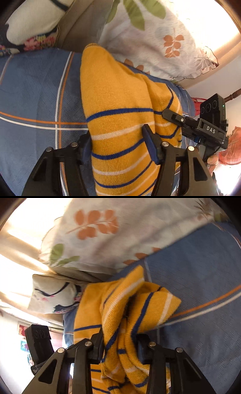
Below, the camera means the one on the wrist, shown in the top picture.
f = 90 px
(1) Please verify whether the lens is less than 20cm from the surface at (121, 129). Answer yes or no.
Solution: Yes
(2) Determine whether the surface at (160, 71) is located at a distance greater than 50cm from the camera. Answer yes or no.
Solution: No
(3) How far is the surface at (44, 96) from where the picture was taken?
Solution: 12.4cm
